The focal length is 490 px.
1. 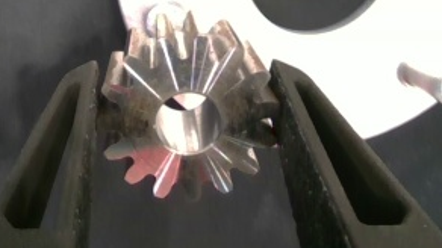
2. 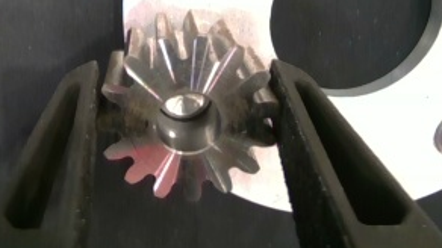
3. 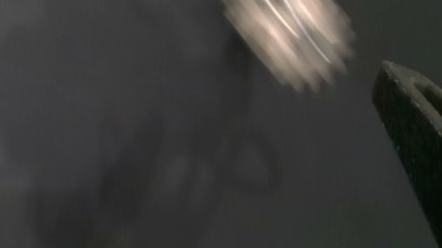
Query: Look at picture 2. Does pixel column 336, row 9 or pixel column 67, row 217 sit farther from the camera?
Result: Pixel column 336, row 9
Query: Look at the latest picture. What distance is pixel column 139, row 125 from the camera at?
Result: ~24.6 cm
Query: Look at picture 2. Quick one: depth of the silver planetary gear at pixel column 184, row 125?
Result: ~11.2 cm
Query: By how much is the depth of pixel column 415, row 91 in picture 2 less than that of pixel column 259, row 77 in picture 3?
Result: 8.8 cm
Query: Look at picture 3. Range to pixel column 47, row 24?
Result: ~21.8 cm
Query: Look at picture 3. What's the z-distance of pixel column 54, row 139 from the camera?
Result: ~23.8 cm
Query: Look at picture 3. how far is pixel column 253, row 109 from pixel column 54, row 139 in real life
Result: ~10.2 cm
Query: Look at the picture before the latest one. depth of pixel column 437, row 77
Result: ~16.2 cm
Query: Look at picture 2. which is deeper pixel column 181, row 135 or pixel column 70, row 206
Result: Pixel column 181, row 135
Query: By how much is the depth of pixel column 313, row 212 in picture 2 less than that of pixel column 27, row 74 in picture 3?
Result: 13.0 cm
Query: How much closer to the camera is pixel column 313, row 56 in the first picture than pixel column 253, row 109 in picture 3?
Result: 7.5 cm
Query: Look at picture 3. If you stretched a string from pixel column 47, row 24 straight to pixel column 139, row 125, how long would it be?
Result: ~6.7 cm
